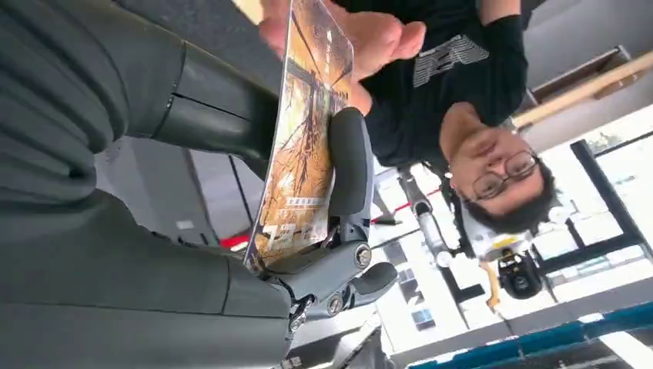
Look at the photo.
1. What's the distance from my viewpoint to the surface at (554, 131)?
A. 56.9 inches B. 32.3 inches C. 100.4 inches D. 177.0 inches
C.
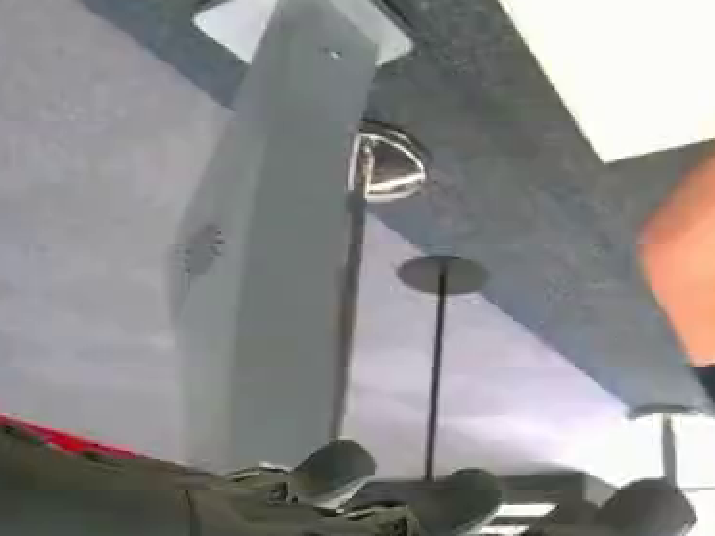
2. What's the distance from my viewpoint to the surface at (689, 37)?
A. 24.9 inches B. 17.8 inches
B.
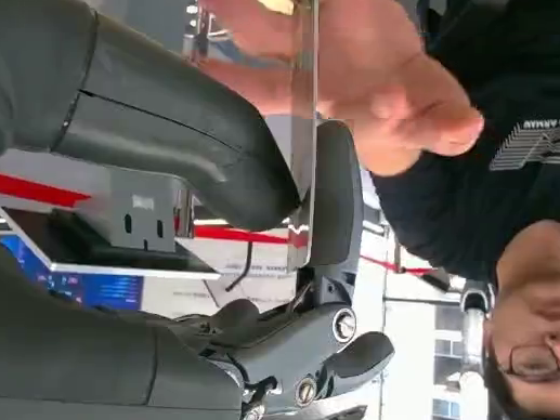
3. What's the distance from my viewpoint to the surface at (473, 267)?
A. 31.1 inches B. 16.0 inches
A.
